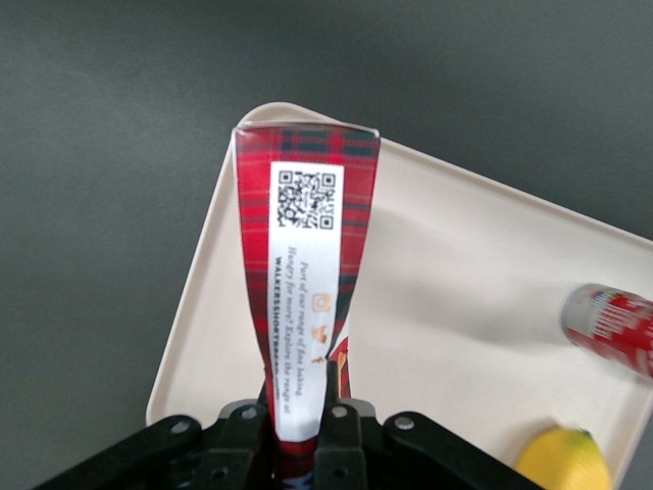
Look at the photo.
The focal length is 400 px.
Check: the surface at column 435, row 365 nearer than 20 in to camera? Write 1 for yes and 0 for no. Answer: 1
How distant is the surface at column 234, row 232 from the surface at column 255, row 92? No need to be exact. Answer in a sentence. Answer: The vector from the surface at column 255, row 92 to the surface at column 234, row 232 has a length of 4 in.
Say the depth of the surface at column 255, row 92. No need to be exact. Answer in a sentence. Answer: The distance from the camera to the surface at column 255, row 92 is 11 in.
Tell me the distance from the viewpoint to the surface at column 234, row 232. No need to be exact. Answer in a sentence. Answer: Along the camera's viewing axis, the surface at column 234, row 232 is 11 in out.
